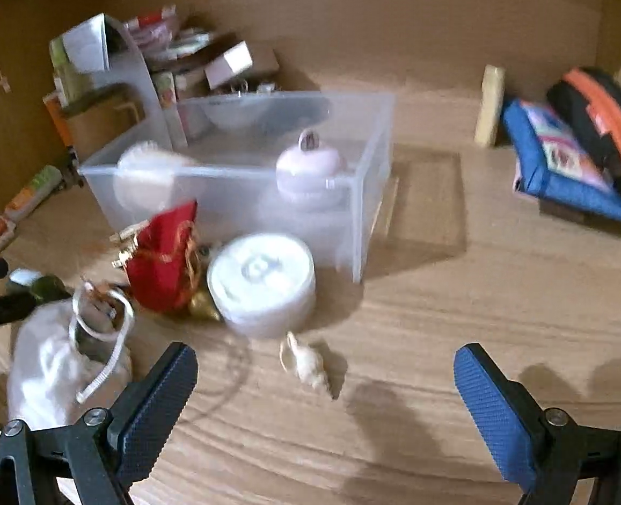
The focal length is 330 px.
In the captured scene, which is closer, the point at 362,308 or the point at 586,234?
the point at 362,308

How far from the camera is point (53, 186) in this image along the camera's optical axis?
0.38 metres

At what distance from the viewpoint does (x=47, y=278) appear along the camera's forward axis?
19.6cm

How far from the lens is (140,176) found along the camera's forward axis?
0.727ft

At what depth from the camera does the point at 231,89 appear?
37.4 centimetres

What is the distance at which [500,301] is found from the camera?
19.2 centimetres

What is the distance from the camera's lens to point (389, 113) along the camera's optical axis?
24.5 cm

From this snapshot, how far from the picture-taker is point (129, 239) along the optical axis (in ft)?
0.91

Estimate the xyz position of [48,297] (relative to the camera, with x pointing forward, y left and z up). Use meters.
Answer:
(0.188, 0.196, -0.032)

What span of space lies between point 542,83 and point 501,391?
416 millimetres

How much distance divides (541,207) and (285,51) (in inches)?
14.60

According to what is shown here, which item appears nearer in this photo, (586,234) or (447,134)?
(586,234)

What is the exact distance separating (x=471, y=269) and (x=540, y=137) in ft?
0.50

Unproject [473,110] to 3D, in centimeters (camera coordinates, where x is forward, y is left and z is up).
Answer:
(36.6, -21.0, 18.7)

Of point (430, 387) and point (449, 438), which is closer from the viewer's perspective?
point (449, 438)

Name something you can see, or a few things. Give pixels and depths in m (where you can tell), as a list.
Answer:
- clear plastic box (243, 180)
- red pouch (163, 255): 0.204 m
- orange-and-black case (603, 127)
- blue pouch (565, 164): 0.213 m
- white cloth pouch (50, 368): 0.125 m
- round white tin (265, 285): 0.185 m

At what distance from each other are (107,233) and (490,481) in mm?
364

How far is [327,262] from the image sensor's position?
224mm
